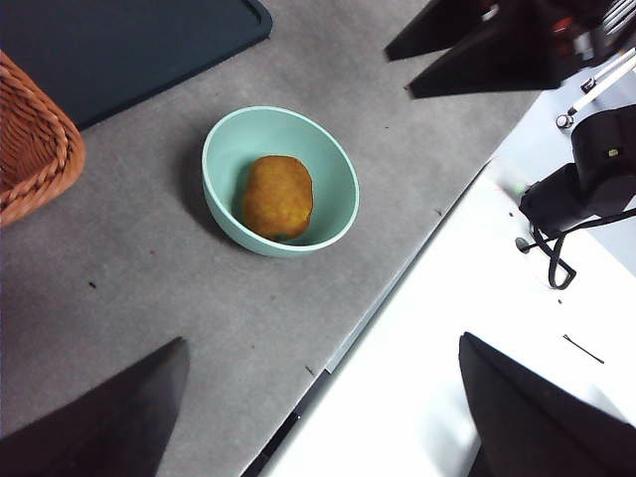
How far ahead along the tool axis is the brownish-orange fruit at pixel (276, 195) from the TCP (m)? Approximately 0.218m.
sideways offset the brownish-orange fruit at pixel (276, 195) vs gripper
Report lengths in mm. From here, 37mm left.
